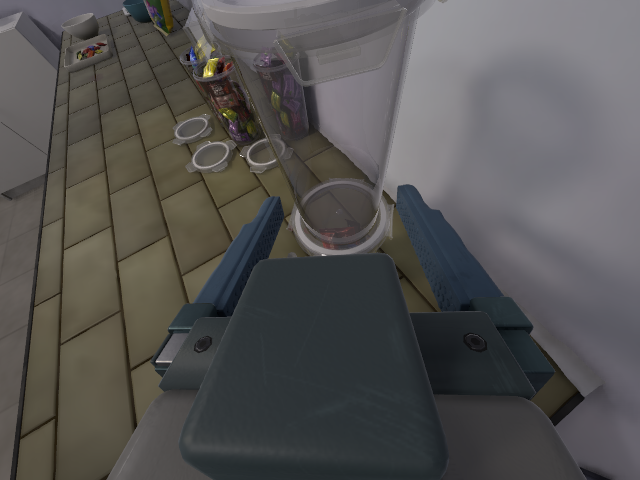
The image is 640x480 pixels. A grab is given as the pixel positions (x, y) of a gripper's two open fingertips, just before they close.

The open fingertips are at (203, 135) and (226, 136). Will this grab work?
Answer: No

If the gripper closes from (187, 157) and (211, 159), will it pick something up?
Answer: Yes

